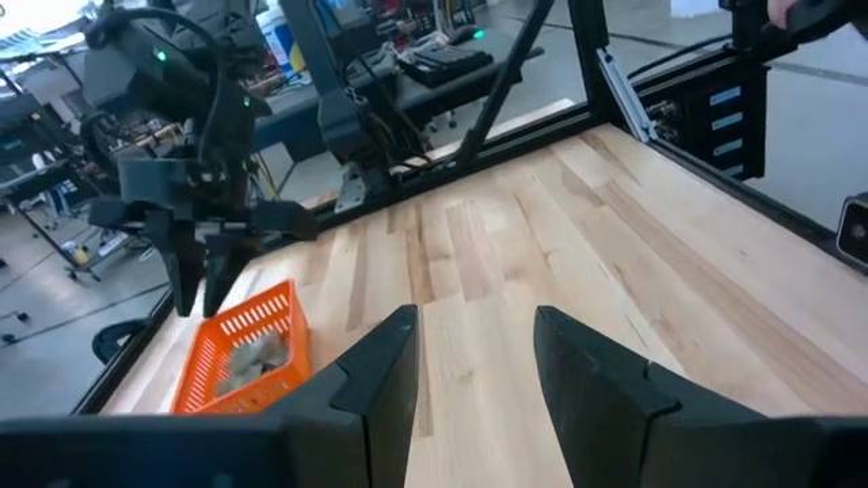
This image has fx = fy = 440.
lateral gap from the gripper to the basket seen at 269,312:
left: 19.7 centimeters
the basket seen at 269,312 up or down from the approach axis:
down
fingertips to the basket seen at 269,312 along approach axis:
33.2 centimeters
